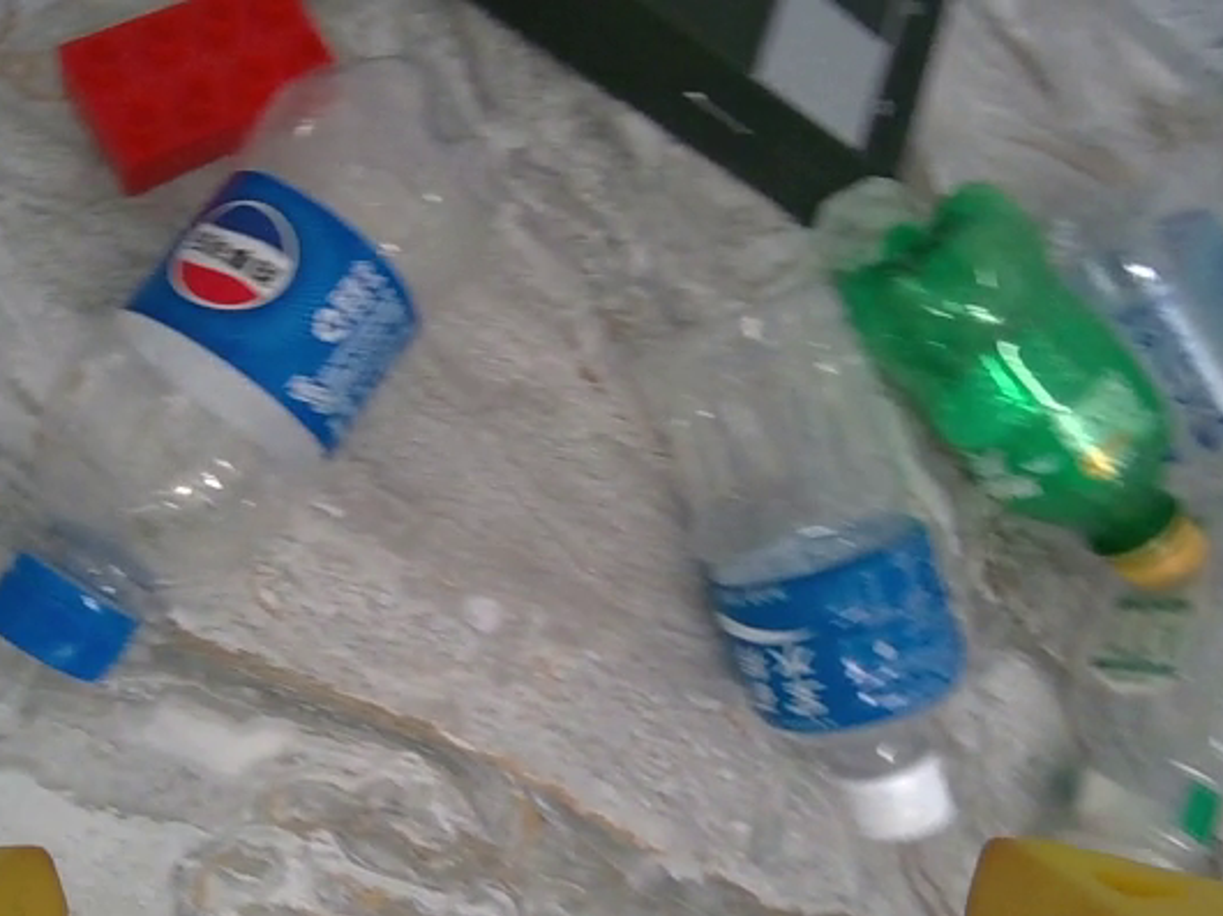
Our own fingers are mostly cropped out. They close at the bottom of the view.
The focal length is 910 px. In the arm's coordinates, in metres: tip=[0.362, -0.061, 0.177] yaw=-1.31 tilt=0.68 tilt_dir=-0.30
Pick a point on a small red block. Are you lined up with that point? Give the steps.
Small red block: pixel (199, 81)
Spot straight below the gripper: (270, 754)
Error right in the image ≈ -0.027 m
Error up in the image ≈ 0.170 m
Image right, in the arm's axes = (cos(yaw), sin(yaw)) = (cos(-1.31), sin(-1.31)) = (0.258, -0.966)
Image up, in the arm's axes = (-sin(yaw), cos(yaw)) = (0.966, 0.258)
Move = error right × image right + error up × image up = -0.027 × (0.258, -0.966) + 0.170 × (0.966, 0.258) = (0.157, 0.070) m
Target = tip + move = (0.362, -0.061) + (0.157, 0.070) = (0.519, 0.009) m
Distance to move = √(0.157² + 0.070²) = 0.172 m
Lined up (within 0.02 m)? 0.172 ≥ 0.02, so no
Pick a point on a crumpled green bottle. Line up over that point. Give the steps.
Crumpled green bottle: pixel (995, 381)
Spot straight below the gripper: (270, 754)
Error right in the image ≈ 0.220 m
Error up in the image ≈ 0.114 m
Image right, in the arm's axes = (cos(yaw), sin(yaw)) = (cos(-1.31), sin(-1.31)) = (0.258, -0.966)
Image up, in the arm's axes = (-sin(yaw), cos(yaw)) = (0.966, 0.258)
Move = error right × image right + error up × image up = 0.220 × (0.258, -0.966) + 0.114 × (0.966, 0.258) = (0.167, -0.183) m
Target = tip + move = (0.362, -0.061) + (0.167, -0.183) = (0.529, -0.244) m
Distance to move = √(0.167² + (-0.183)²) = 0.248 m
Lined up before the move (within 0.02 m)? 0.248 ≥ 0.02, so no
